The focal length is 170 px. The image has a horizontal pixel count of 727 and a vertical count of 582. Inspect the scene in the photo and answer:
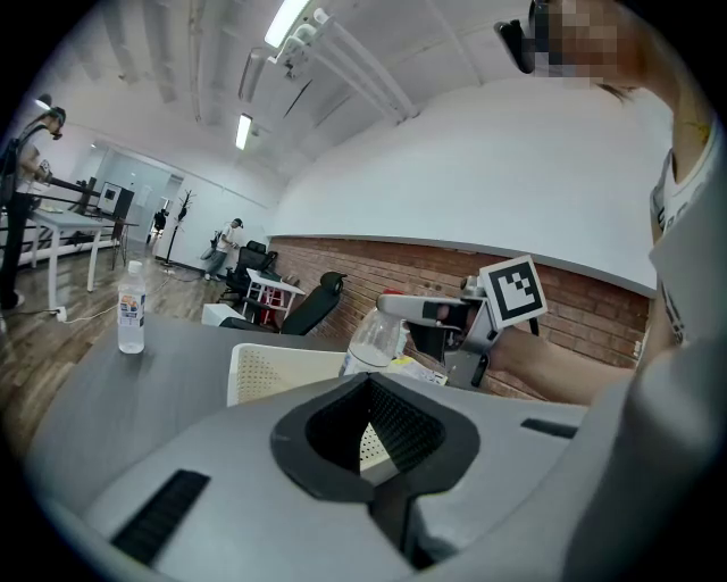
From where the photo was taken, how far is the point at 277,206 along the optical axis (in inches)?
159.94

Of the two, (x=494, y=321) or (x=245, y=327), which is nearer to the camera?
(x=494, y=321)

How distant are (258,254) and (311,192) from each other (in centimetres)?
146.9

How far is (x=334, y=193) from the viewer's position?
1831 mm

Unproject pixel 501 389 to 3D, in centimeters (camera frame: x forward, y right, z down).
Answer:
(58.1, 61.3, 45.2)

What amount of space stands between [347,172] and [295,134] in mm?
1809

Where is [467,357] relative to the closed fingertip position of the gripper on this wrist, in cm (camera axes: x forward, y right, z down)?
(6.3, 11.1, 2.6)

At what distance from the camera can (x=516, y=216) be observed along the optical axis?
590 millimetres

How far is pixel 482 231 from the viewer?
69.6cm

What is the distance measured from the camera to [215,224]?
3.21 metres

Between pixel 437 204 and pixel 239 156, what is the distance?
4985 millimetres

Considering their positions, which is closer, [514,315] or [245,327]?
[514,315]

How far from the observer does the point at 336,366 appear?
38.5 cm

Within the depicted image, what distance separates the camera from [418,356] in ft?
2.96

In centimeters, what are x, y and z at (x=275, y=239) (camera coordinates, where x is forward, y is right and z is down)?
(375.4, -211.6, -117.3)

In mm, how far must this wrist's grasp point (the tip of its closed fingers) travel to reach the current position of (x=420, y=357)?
904

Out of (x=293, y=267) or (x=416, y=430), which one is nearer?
(x=416, y=430)

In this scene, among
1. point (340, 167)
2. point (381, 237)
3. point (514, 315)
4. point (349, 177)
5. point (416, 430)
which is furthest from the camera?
point (340, 167)

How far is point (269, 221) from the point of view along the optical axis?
408.1cm

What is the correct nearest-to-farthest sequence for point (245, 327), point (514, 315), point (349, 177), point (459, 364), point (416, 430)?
point (416, 430) < point (514, 315) < point (459, 364) < point (245, 327) < point (349, 177)

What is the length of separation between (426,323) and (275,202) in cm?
513.2

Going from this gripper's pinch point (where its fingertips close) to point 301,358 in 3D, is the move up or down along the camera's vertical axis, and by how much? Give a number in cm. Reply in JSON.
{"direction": "down", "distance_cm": 9.3}

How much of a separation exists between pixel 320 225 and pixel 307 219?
0.51 meters

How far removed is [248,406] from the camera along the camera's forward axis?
61 mm

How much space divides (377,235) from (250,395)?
1.12 m

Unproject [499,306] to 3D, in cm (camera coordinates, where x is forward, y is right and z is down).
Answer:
(14.7, 13.6, 1.8)

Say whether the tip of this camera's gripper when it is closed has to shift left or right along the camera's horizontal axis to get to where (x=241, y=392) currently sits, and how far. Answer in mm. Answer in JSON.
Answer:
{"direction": "left", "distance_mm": 248}
